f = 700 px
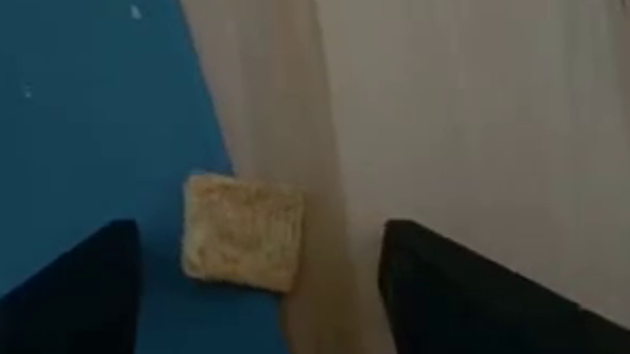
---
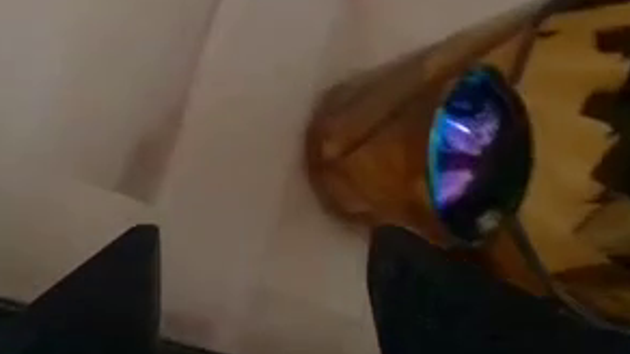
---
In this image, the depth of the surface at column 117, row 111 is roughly 23.5 cm.
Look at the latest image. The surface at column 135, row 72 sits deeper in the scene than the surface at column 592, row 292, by 4.0 cm.
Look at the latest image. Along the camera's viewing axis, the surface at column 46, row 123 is 22.3 cm out.
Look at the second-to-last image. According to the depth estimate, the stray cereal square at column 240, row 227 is 10.5 cm from the camera.
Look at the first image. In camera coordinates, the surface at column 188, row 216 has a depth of 10.5 cm.
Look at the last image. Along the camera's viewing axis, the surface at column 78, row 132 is 22.8 cm out.
